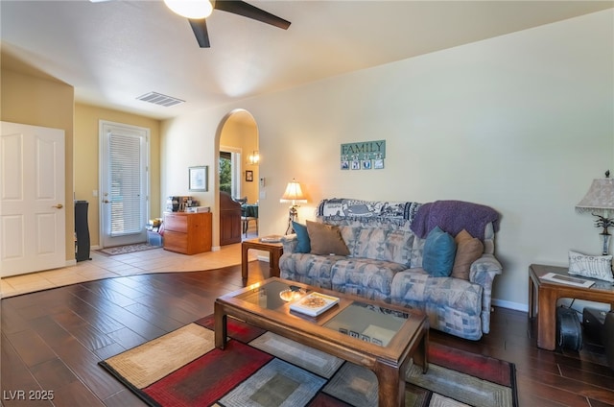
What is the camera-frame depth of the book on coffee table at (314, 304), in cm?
188.8
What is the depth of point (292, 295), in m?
2.164
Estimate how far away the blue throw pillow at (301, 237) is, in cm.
336.7
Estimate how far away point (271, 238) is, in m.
3.962
